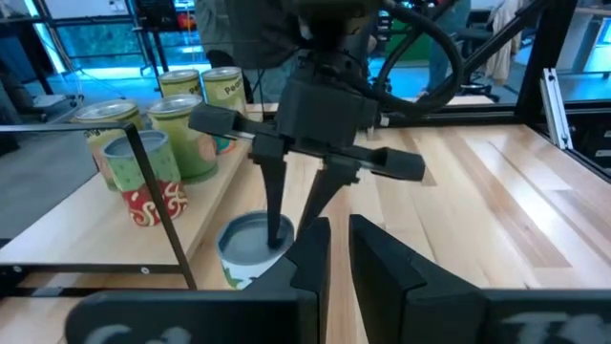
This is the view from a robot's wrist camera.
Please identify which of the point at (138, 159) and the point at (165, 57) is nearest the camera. point at (138, 159)
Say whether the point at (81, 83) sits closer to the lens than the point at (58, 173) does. nope
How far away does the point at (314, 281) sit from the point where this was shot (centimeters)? 6.2
